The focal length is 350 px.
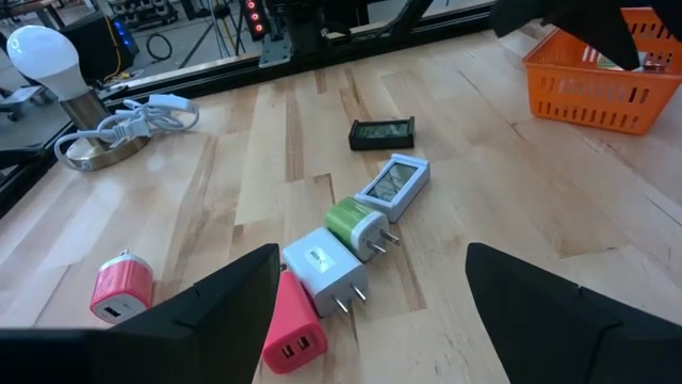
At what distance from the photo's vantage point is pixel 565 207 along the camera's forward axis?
0.780ft

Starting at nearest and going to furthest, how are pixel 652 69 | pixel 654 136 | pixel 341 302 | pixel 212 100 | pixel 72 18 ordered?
1. pixel 341 302
2. pixel 654 136
3. pixel 652 69
4. pixel 212 100
5. pixel 72 18

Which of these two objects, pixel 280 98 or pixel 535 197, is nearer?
pixel 535 197

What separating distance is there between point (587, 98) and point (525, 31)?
0.893 ft

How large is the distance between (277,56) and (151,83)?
221 millimetres

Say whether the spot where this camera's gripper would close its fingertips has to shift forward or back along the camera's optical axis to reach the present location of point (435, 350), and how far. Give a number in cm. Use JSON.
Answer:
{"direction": "forward", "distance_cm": 7.0}

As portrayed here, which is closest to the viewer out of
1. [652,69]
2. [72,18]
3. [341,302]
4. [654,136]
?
[341,302]

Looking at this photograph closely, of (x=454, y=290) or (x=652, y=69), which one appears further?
(x=652, y=69)

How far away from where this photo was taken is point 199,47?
3634 mm

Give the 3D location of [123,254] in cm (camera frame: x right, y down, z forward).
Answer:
(-15.7, 4.2, 24.4)

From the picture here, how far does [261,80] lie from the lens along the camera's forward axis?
1.744 ft

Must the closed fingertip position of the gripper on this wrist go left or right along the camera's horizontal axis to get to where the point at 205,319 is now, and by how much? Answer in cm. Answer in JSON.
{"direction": "left", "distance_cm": 3.5}

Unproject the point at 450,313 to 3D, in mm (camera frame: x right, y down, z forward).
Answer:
(60, 66, 194)

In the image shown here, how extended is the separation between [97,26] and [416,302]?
4.332 metres

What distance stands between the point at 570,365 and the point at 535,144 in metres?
0.274

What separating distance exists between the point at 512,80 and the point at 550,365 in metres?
0.390

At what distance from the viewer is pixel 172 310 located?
64 mm

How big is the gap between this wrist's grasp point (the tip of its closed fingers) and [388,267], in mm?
122

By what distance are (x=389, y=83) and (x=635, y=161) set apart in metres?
0.272

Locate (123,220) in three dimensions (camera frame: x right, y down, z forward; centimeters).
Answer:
(-21.0, 2.4, 32.5)

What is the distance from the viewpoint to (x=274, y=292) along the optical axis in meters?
0.099

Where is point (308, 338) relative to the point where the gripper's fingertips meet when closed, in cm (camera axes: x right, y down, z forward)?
(-2.8, 5.4, 6.7)

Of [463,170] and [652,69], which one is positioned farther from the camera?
[652,69]

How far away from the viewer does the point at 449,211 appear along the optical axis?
25.5cm

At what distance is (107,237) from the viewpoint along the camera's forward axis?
0.309 m

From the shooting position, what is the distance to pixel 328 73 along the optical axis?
1.674 feet

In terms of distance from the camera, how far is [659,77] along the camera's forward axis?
0.795ft
